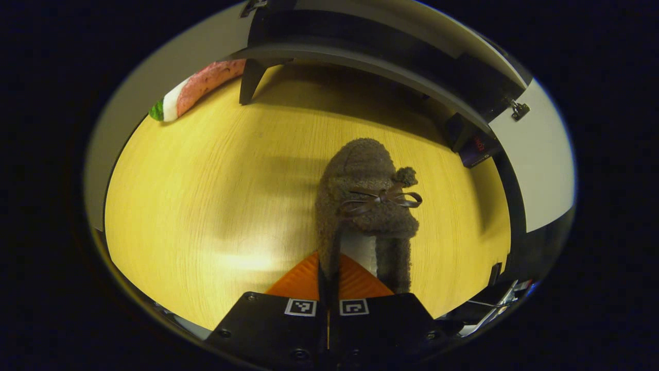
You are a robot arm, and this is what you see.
Quick one: depth of the wooden desk @ <205, 206>?

~14.2 cm

From this vantage point, how far off is the point at <223, 124>?

~17.9 cm

How far into the scene is the point at <332, 84>, counting from the camera?

~25.4 cm

Measure how much further back the point at <298, 185> is relative to the point at <257, 233>.

~2.8 cm

If you measured from the camera, would the point at <290, 136> or the point at <234, 218> be closer?

the point at <234, 218>

Is the point at <448, 190> in excess of 40 cm from the lens?

no

Work out how far the wooden desk @ <205, 206> is from the point at <298, 185>.

~10.9 cm

